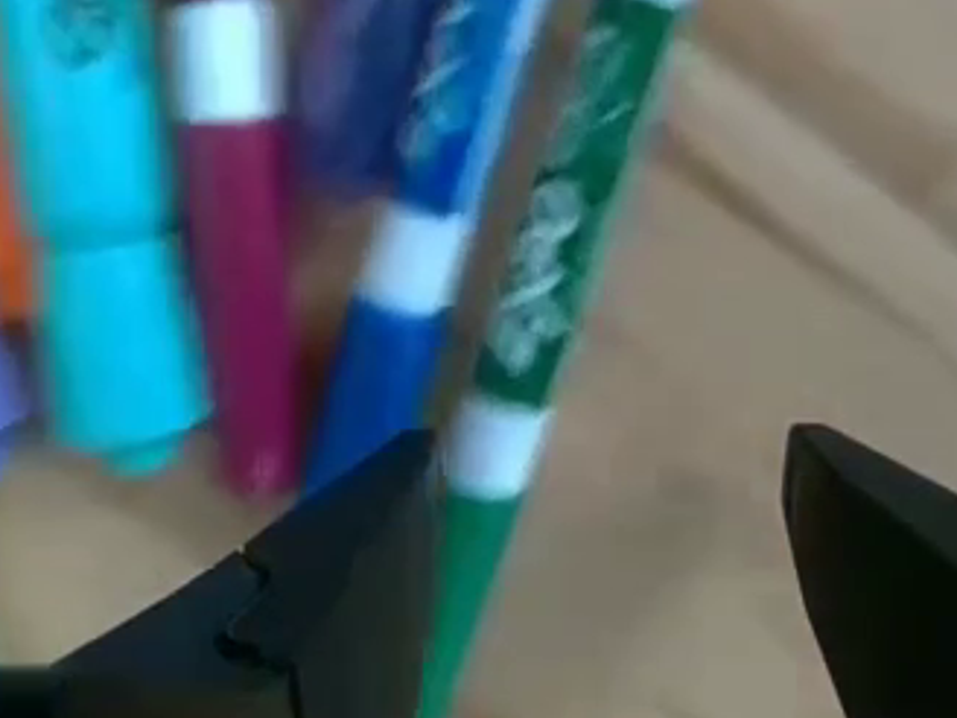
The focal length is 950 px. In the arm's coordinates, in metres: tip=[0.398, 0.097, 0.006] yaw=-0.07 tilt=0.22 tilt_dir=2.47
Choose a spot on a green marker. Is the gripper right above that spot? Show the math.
Green marker: at (547, 272)
Where the gripper would land: (633, 424)
Error right in the picture ≈ -0.010 m
Error up in the picture ≈ 0.021 m
Picture right, in the arm's axes = (cos(yaw), sin(yaw)) = (cos(-0.07), sin(-0.07)) = (0.998, -0.070)
Picture up, in the arm's axes = (-sin(yaw), cos(yaw)) = (0.070, 0.998)
Move = error right × picture right + error up × picture up = -0.010 × (0.998, -0.070) + 0.021 × (0.070, 0.998) = (-0.009, 0.022) m
New position = tip + move = (0.398, 0.097) + (-0.009, 0.022) = (0.389, 0.119) m
Distance to move = √((-0.009)² + 0.022²) = 0.024 m
Lined up (within 0.02 m)? 0.024 ≥ 0.02, so no
